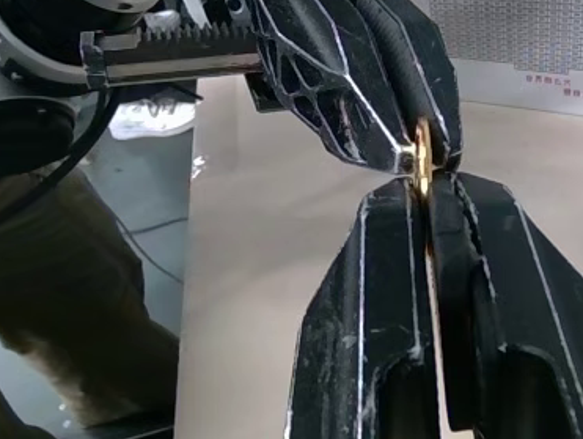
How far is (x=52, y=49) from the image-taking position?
279 millimetres

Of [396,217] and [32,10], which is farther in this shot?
[32,10]

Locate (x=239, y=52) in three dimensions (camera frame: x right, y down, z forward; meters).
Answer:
(-0.013, -0.043, 0.160)

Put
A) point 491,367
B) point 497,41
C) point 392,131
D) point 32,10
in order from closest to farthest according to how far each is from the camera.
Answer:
point 491,367, point 392,131, point 32,10, point 497,41

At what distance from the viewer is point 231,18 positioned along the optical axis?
0.163m

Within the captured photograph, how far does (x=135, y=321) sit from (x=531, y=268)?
0.875 m

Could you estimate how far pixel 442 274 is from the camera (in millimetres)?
70

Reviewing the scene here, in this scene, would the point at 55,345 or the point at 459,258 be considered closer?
the point at 459,258

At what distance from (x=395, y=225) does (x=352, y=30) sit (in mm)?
60

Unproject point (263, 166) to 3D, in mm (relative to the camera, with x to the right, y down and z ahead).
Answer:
(-17, -35, 398)

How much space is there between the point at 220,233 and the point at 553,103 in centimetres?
21.1

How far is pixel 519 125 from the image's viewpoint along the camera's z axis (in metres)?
0.370

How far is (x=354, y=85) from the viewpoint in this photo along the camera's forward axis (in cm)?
10.8

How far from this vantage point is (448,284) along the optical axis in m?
0.070

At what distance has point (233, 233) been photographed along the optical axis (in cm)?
36.1

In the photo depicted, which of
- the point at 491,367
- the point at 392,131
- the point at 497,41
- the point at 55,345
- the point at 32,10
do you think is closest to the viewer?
the point at 491,367

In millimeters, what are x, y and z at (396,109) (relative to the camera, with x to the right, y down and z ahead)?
(18, -19, 105)

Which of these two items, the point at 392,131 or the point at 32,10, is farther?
the point at 32,10

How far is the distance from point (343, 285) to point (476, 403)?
0.019m

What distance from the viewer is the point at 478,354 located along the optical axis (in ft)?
0.207

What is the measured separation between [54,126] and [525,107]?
0.266 meters

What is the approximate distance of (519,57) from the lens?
0.347m

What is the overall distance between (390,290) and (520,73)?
0.326 meters
